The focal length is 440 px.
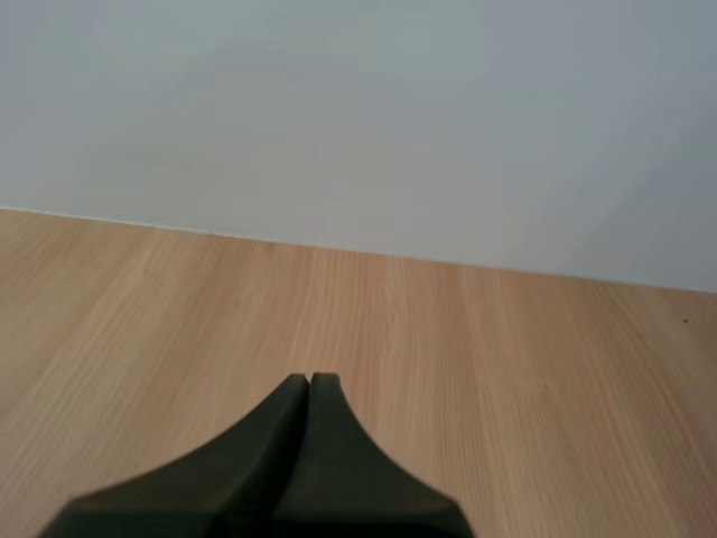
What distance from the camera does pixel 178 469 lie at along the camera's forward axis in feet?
0.21

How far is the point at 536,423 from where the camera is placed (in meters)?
0.35

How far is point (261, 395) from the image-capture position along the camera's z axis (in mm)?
343

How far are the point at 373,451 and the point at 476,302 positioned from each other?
1.280 feet

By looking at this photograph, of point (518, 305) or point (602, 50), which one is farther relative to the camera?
point (518, 305)

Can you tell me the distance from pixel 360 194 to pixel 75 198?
320mm

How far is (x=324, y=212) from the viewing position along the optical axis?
46.6 cm

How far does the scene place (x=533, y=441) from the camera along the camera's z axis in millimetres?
334

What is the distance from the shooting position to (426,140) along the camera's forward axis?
40.4 cm

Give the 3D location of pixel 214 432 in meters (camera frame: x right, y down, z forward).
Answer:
(-0.107, 0.116, 0.315)

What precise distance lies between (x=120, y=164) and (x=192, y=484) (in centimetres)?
47.3

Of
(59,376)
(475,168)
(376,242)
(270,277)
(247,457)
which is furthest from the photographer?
(376,242)

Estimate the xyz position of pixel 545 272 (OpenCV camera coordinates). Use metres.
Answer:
(0.211, -0.001, 0.496)

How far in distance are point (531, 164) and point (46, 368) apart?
1.497 ft

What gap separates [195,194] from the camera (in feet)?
1.52

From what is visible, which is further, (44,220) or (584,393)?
(44,220)

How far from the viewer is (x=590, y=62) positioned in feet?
1.15

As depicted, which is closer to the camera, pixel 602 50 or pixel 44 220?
pixel 602 50

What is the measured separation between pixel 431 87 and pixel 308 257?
214mm

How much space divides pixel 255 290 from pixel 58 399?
0.596 feet

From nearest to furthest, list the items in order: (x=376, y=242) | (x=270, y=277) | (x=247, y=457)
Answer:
(x=247, y=457), (x=270, y=277), (x=376, y=242)

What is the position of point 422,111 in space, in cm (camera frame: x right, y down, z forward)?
(5.5, -14.5, 38.7)

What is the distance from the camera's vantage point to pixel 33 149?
44.3 cm
